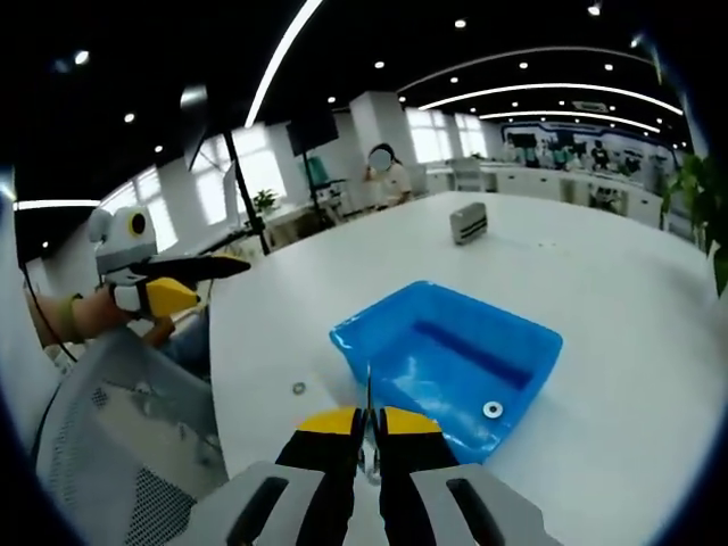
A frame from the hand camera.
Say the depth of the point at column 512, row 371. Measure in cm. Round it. Approx. 18cm
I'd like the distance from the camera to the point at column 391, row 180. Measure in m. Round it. Approx. 2.14m
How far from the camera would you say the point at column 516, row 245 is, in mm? Approx. 407mm
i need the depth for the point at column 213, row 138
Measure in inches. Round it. Approx. 113in
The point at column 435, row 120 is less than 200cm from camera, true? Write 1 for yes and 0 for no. 0
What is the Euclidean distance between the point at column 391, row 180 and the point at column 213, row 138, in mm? Approx. 3397mm
